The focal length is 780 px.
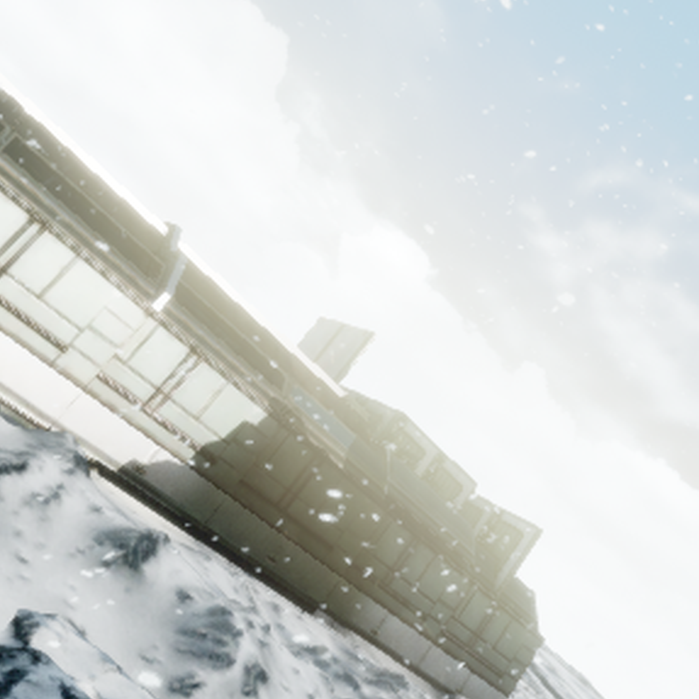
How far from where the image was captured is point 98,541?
35.5ft

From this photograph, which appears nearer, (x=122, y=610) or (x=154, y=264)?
(x=122, y=610)

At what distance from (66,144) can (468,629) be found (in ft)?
48.8

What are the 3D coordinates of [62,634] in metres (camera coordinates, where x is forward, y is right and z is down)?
(8.70, -2.99, 3.03)

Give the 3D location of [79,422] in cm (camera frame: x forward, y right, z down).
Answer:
(1448, -472, 131)

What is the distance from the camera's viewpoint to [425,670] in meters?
19.6

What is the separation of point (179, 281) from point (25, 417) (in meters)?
3.87

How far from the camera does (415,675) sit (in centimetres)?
2003

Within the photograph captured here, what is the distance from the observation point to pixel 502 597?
21036mm

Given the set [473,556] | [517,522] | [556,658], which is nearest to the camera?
[473,556]

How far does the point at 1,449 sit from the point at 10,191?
4.64 metres

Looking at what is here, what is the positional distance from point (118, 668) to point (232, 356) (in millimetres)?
8087

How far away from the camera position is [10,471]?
1042 cm

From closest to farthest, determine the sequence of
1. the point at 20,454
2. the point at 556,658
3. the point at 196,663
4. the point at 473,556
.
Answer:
the point at 196,663, the point at 20,454, the point at 473,556, the point at 556,658

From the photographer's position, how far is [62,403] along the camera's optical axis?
14283 millimetres

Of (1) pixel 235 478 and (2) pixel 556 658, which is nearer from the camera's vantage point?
(1) pixel 235 478

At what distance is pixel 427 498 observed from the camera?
18.7m

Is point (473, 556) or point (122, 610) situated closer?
point (122, 610)

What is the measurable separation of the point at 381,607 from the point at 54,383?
30.0ft

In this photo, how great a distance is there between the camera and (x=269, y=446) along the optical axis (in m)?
16.4

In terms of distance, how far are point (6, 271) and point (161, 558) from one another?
18.1ft

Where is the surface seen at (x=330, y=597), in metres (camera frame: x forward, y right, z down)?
(17.77, -0.34, 5.60)

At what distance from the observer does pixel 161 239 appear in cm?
1735
